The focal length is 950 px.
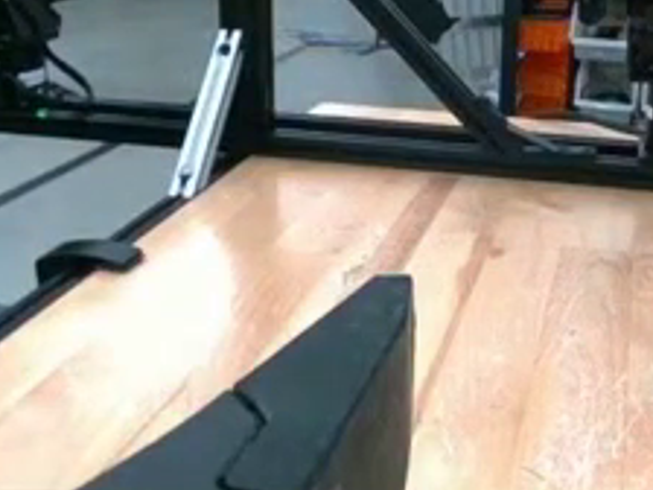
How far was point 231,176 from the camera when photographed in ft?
2.51

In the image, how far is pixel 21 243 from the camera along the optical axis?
8.747 ft

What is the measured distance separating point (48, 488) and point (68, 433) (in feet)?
0.13

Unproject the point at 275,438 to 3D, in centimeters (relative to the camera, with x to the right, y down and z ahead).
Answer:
(-0.3, 1.3, 6.9)

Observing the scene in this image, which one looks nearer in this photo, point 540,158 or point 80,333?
point 80,333

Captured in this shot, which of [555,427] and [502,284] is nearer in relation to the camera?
[555,427]

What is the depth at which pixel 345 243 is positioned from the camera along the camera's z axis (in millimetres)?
636

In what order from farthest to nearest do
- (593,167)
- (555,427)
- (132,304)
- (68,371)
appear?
(593,167), (132,304), (68,371), (555,427)

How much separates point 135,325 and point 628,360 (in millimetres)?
266

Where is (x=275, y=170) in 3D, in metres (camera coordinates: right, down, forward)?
(-0.039, -0.062, 0.780)

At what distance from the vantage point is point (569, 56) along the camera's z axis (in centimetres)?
270.9

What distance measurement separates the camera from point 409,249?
0.63 meters

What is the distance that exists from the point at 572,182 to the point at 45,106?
48.1 centimetres

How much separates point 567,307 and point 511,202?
0.583 ft

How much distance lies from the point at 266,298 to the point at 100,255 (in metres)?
0.12

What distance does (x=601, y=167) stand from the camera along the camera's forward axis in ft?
2.38

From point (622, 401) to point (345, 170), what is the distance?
37.7 cm

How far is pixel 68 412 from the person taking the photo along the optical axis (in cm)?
46.2

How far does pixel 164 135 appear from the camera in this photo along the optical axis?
833mm

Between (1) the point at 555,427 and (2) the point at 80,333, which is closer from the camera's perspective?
(1) the point at 555,427

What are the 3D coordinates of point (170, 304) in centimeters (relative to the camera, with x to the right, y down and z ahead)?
(-8.7, 3.3, 56.1)

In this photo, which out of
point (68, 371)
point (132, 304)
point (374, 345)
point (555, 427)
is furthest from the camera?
point (132, 304)

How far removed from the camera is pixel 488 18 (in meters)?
2.78
